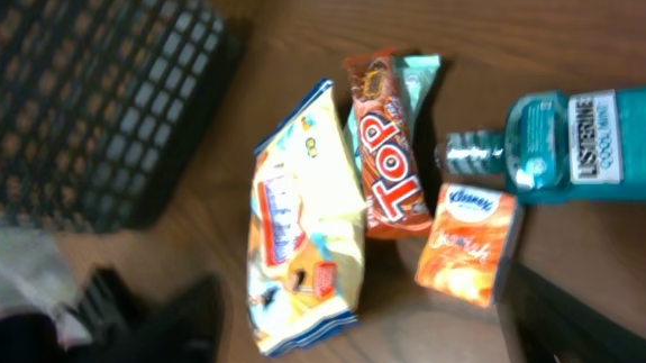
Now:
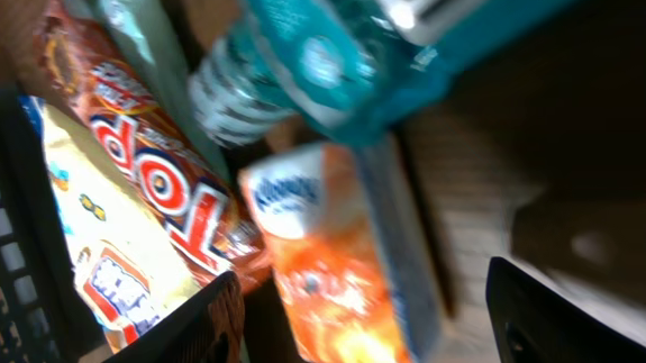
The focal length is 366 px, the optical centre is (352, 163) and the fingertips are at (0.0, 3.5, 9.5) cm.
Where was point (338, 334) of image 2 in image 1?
[460, 268]
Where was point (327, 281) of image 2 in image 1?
[470, 243]
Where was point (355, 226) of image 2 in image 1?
[502, 227]
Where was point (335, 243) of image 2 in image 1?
[486, 230]
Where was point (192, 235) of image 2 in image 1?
[392, 193]
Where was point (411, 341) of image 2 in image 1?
[494, 288]
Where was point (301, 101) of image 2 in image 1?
[512, 174]
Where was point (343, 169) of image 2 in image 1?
[509, 205]
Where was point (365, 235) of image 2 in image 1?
[503, 233]
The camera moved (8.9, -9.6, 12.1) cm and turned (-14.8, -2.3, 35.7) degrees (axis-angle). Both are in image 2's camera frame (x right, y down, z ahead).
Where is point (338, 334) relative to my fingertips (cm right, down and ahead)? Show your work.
Same point in image 1: (460, 268)
Lens distortion: small
Corrected for the turn = (460, 268) rotated by (14.8, 2.3, -35.7) degrees = (486, 91)
Disparity in y = 91 - 334 = -243 px
Pixels from centre = 91 - 163 = -72 px
Depth = (focal length * move down - pixels from centre * move ahead) / disparity = (366 * (-9.6) - (-72) * 12.1) / (-243) = (-3513.6 - (-871.2)) / (-243) = -2642.4 / (-243) = 10.9 cm
Right of the camera = (x - centre x) * depth / focal length = (338 - 352) * 10.9 / 366 = -0.4 cm
Down from the camera = (y - centre y) * depth / focal length = (334 - 163) * 10.9 / 366 = 5.1 cm
Offset = (right, down, depth) - fingertips = (-0.4, 5.1, 10.9) - (0.0, 3.5, 9.5) = (-0.4, 1.6, 1.4) cm
Between the fingers? no
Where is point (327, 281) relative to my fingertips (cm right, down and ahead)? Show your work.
Same point in image 1: (470, 243)
Lens distortion: small
Corrected for the turn = (470, 243) rotated by (14.8, 2.3, -35.7) degrees = (482, 64)
Disparity in y = 64 - 281 = -217 px
Pixels from centre = 64 - 163 = -99 px
Depth = (focal length * move down - pixels from centre * move ahead) / disparity = (366 * (-9.6) - (-99) * 12.1) / (-217) = (-3513.6 - (-1197.9)) / (-217) = -2315.7 / (-217) = 10.7 cm
Right of the camera = (x - centre x) * depth / focal length = (327 - 352) * 10.7 / 366 = -0.7 cm
Down from the camera = (y - centre y) * depth / focal length = (281 - 163) * 10.7 / 366 = 3.4 cm
Offset = (right, down, depth) - fingertips = (-0.7, 3.4, 10.7) - (0.0, 3.5, 9.5) = (-0.7, -0.1, 1.2) cm
Between the fingers? maybe
